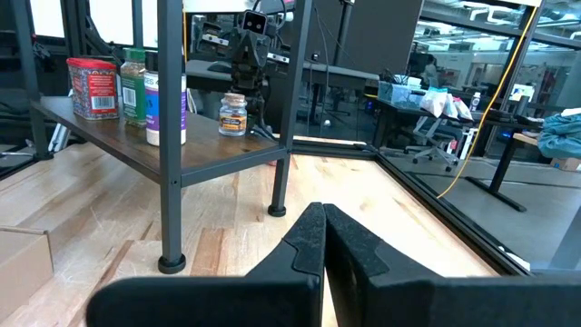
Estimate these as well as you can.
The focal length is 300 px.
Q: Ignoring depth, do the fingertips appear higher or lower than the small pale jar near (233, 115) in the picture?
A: Lower
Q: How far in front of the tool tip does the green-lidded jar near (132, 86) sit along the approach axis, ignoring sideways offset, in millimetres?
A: 333
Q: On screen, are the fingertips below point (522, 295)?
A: No
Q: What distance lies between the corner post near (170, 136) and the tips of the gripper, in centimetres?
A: 22.5
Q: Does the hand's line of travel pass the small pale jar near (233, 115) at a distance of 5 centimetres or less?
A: No
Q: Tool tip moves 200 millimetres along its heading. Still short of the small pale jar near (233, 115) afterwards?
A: Yes
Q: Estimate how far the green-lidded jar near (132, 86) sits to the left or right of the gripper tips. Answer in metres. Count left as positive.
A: 0.244
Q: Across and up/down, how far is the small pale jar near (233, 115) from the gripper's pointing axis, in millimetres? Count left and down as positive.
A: [108, 33]
